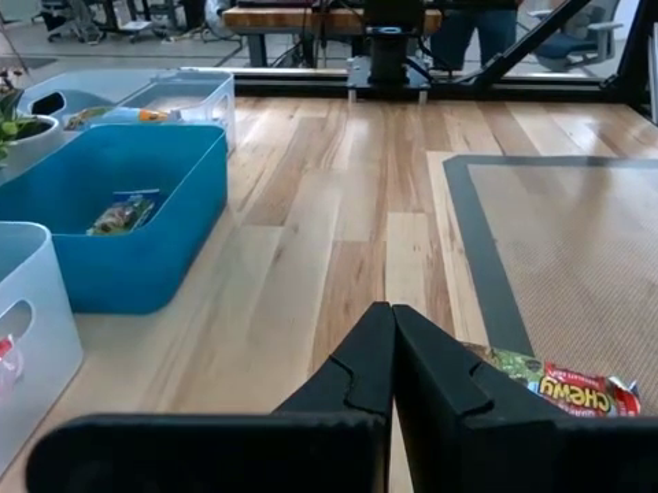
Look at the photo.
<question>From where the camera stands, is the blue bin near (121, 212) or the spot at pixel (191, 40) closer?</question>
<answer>the blue bin near (121, 212)</answer>
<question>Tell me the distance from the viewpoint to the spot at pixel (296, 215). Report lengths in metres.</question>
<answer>0.415 metres</answer>
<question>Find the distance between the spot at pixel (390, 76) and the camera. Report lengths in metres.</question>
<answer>0.688 metres</answer>
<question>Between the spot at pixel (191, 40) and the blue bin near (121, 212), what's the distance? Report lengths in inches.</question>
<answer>160.8 inches</answer>
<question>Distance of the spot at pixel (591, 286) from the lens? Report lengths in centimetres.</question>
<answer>31.6 centimetres</answer>
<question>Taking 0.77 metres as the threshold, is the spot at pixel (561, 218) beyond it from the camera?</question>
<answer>no</answer>
